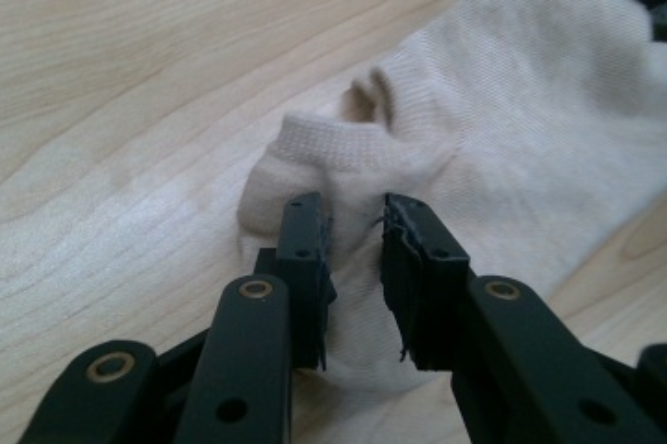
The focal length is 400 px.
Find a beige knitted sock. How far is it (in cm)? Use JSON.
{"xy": [534, 130], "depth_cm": 11.1}
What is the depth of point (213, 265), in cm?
11.5
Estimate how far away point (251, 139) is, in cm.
12.6
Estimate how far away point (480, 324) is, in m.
0.061
